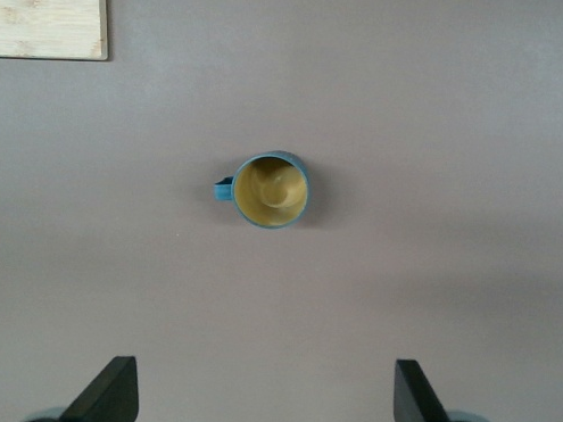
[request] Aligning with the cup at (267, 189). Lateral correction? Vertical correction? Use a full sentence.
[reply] The horizontal and vertical correction to target the cup at (267, 189) is 2.6 centimetres to the left and 3.8 centimetres up.
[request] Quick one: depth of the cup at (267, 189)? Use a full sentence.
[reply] From where the picture was taken, the cup at (267, 189) is about 56.5 centimetres away.
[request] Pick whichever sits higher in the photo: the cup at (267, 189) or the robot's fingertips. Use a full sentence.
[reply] In the photo, the cup at (267, 189) appears higher than the robot's fingertips.
